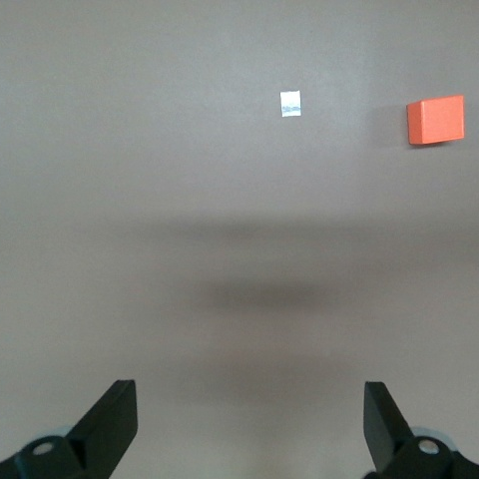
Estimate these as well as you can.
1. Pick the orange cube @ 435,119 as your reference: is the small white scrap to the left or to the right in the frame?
Left
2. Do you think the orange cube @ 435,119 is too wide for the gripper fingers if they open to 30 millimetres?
Yep
